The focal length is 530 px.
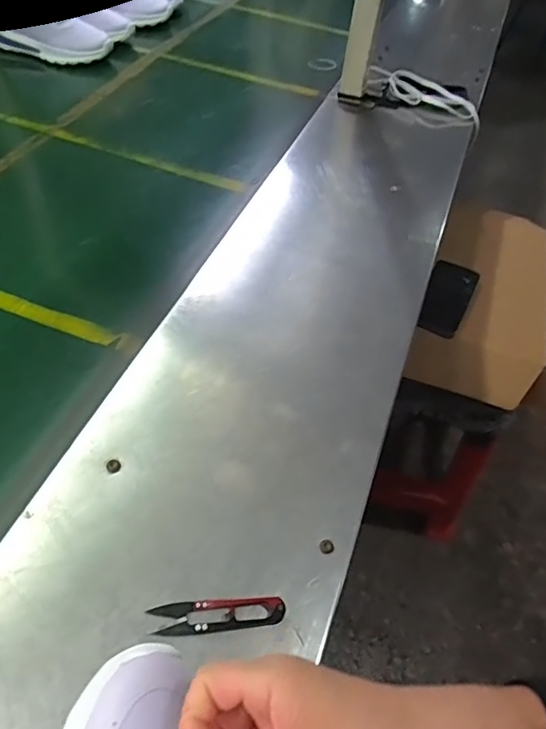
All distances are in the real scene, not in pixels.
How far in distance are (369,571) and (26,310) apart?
0.896 metres

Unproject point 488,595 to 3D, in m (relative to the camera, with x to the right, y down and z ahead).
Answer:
(0.451, 0.483, 1.098)

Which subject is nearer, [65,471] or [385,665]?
[65,471]

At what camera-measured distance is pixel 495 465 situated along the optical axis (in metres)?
1.266

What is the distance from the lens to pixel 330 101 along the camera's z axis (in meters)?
0.897

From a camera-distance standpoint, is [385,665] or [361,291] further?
[385,665]

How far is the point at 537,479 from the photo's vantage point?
1.234 metres

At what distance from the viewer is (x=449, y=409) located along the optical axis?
0.877 meters

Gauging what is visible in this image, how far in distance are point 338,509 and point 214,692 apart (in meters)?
0.219

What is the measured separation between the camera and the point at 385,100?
3.031 feet

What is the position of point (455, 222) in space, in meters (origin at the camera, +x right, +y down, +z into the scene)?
(0.318, -0.248, 0.917)

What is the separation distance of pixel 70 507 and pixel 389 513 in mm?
900

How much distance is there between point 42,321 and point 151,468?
24.7 cm

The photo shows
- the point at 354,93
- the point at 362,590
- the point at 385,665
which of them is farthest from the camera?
the point at 362,590

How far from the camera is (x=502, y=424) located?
855mm

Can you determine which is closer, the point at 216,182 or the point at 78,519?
the point at 78,519

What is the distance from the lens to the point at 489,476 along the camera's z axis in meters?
1.286

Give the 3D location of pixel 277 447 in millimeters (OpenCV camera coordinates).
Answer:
(4, 78, 489)

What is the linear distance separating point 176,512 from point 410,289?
383mm

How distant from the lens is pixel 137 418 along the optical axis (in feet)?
1.632

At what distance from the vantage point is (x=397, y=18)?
224.5 cm

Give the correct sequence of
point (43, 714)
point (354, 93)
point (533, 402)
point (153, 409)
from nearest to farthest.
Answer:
point (43, 714) < point (153, 409) < point (354, 93) < point (533, 402)

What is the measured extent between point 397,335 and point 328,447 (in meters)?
0.172
